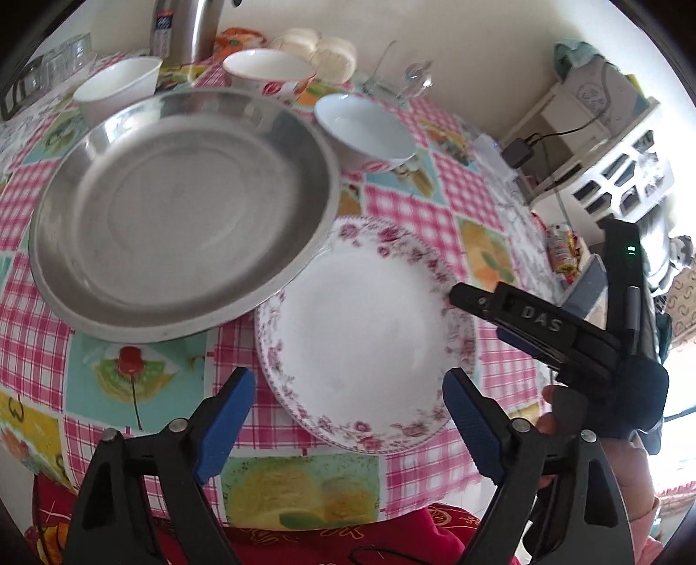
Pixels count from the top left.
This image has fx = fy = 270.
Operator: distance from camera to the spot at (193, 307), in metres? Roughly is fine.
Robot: About 0.13m from the camera.
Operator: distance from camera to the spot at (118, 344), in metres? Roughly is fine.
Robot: About 0.13m from the camera.
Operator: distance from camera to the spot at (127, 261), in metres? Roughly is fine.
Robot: About 0.13m from the camera.
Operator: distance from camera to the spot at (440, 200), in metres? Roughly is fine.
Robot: About 0.31m from the camera.
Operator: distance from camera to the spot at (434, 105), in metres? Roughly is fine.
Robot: About 0.46m from the camera.
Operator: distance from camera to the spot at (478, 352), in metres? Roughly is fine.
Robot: About 0.25m from the camera.
